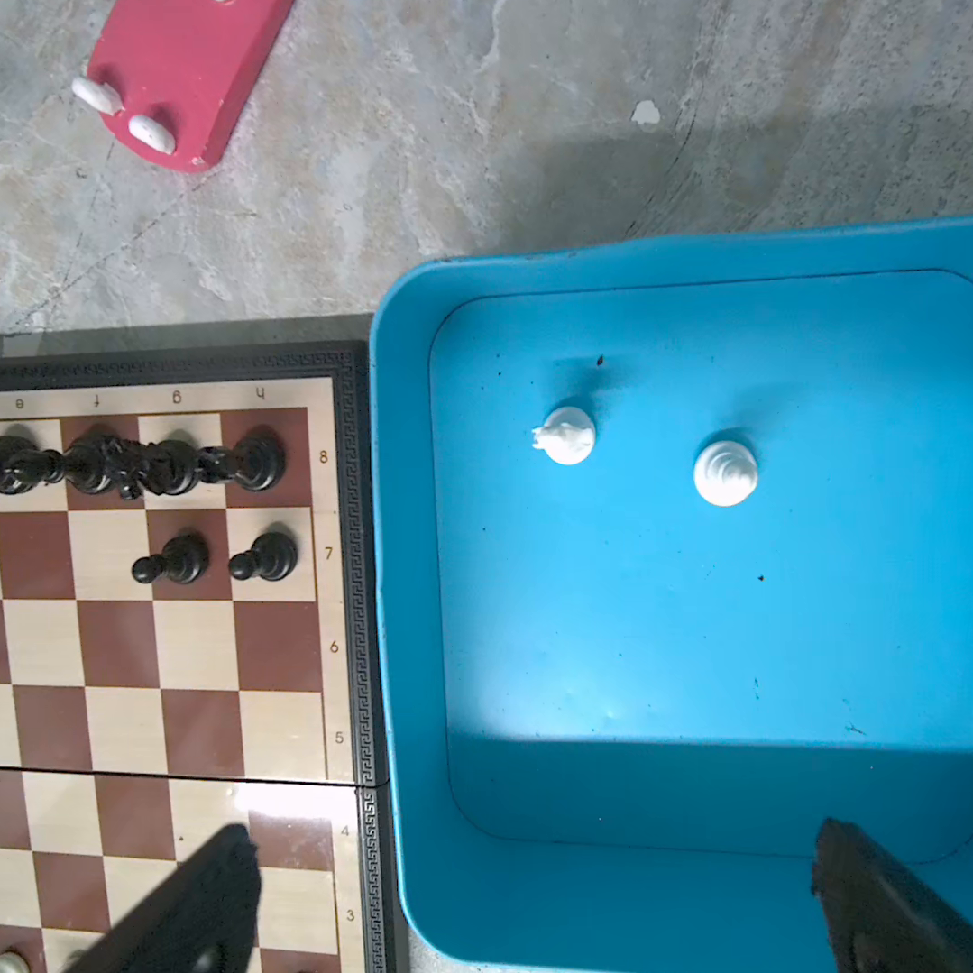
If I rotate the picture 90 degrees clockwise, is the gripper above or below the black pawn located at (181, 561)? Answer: below
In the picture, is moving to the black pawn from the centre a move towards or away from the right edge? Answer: away from
